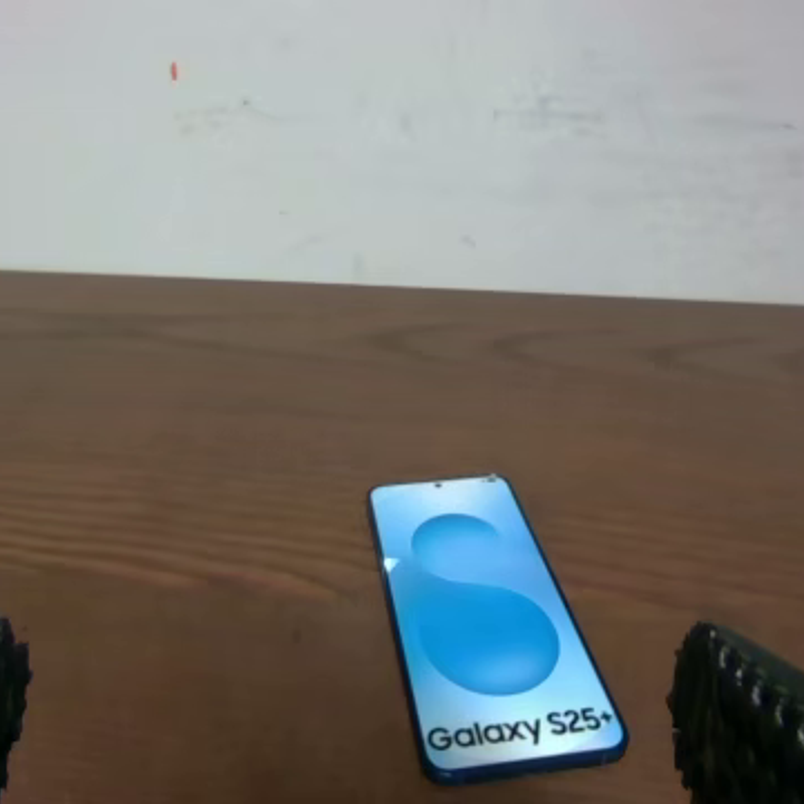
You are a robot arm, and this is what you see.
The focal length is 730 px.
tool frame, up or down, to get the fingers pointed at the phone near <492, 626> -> Down.
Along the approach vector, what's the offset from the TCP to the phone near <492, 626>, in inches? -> 6.1 inches forward.
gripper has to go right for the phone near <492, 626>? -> Yes
